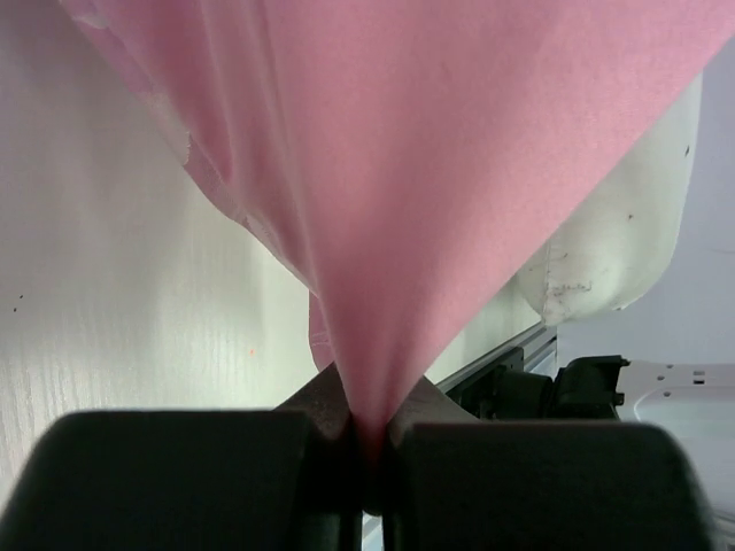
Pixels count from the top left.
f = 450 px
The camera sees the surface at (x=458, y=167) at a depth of 8.0 centimeters.
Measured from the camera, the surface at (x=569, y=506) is 3.0 centimeters away.
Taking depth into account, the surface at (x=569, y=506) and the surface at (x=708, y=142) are 77.5 centimeters apart.
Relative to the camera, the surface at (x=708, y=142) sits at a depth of 62.4 centimeters.
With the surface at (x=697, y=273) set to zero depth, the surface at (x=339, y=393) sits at -56.0 centimeters.
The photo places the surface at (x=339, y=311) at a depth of 8.7 centimeters.
